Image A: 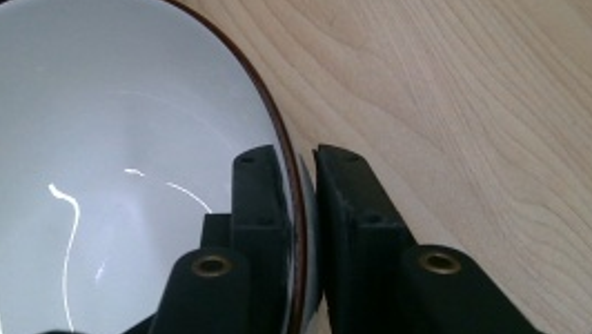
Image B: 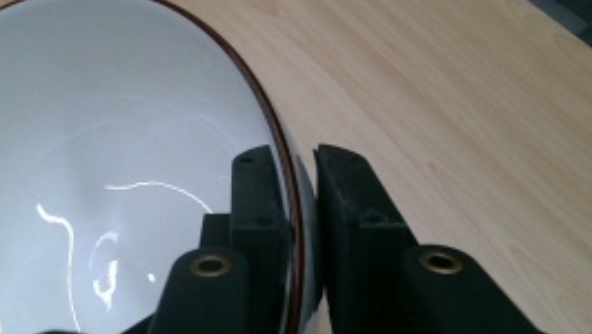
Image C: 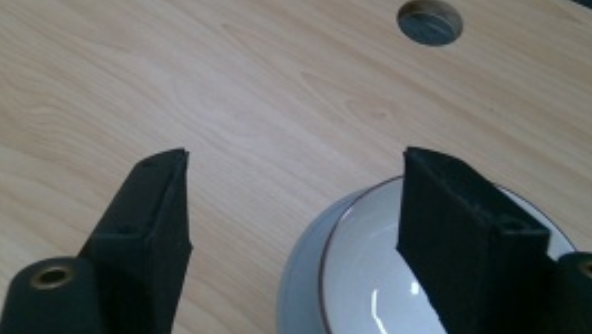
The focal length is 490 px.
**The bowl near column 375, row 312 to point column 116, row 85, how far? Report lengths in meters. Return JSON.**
{"value_m": 0.236}

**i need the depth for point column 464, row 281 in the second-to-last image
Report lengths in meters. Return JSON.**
{"value_m": 0.067}

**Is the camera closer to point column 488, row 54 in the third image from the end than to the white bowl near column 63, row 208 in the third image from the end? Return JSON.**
{"value": false}

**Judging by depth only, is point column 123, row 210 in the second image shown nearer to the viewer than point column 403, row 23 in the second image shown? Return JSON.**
{"value": true}

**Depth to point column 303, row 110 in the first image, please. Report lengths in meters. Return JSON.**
{"value_m": 0.224}

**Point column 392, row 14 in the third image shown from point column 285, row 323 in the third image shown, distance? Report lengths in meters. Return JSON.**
{"value_m": 0.243}

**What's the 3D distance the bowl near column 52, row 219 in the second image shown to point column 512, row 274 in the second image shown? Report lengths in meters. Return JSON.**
{"value_m": 0.277}

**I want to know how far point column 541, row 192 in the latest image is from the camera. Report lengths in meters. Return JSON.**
{"value_m": 0.313}

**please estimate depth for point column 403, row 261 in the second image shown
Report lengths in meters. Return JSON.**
{"value_m": 0.072}

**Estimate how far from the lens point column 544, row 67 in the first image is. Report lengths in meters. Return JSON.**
{"value_m": 0.233}

